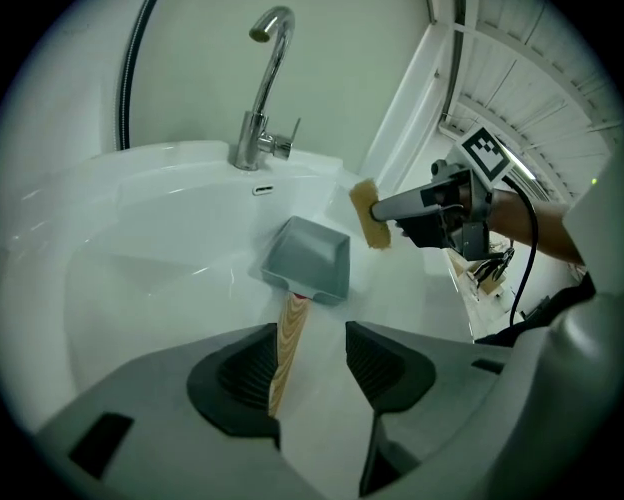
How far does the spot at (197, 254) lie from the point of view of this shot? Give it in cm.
21.1 centimetres.
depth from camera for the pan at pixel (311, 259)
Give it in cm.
34.2 centimetres.
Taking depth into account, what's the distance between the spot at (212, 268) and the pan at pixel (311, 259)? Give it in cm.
20.3 centimetres.
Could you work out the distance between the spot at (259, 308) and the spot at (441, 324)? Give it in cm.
29.5 centimetres.
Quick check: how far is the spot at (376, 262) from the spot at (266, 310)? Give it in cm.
31.6 centimetres.
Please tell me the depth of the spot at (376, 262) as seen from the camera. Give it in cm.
40.4 centimetres.
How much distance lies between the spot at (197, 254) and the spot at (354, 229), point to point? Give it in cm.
42.2 centimetres.
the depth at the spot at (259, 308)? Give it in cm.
22.4 centimetres.
